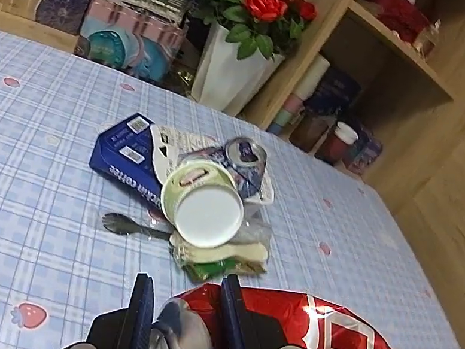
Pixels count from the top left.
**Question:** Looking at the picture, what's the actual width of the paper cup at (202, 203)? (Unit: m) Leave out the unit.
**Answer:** 0.077

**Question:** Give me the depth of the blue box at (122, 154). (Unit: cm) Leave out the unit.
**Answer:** 43.3

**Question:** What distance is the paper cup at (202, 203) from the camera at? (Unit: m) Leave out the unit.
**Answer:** 0.375

